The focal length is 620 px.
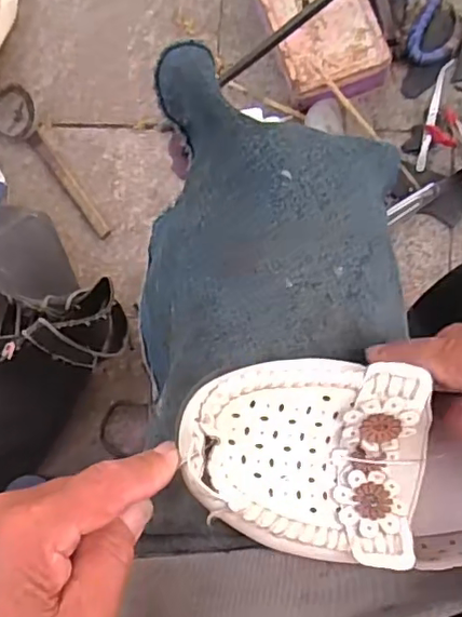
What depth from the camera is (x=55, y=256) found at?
2.227 feet

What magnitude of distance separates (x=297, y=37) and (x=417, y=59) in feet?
0.491

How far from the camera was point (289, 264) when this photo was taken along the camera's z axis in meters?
0.301

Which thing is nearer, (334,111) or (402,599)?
(402,599)

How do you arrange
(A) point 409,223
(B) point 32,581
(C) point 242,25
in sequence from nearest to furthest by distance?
(B) point 32,581, (A) point 409,223, (C) point 242,25

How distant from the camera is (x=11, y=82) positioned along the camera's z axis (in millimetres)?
812

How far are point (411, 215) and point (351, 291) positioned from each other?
1.522ft

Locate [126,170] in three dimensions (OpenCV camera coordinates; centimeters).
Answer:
(-13.3, -17.4, 79.9)

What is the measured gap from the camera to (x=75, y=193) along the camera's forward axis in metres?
0.787

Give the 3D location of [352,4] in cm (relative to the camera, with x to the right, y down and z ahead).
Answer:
(14.2, -35.3, 76.2)

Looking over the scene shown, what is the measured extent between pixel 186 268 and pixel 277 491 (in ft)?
0.418

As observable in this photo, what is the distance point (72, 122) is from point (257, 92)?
9.50 inches

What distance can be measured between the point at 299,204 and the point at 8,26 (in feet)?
2.292

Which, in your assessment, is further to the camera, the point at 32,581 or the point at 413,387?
the point at 413,387

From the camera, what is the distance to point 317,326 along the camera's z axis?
1.002 ft

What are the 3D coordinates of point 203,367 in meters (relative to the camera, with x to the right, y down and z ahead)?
(-0.014, 0.030, 0.302)

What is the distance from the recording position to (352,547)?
0.871ft

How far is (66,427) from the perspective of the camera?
0.705 meters

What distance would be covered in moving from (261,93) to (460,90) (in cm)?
23.7

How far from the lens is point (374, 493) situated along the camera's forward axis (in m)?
0.274

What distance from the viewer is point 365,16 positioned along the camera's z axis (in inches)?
29.91

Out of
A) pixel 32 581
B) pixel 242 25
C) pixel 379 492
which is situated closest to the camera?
pixel 32 581

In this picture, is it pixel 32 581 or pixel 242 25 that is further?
pixel 242 25
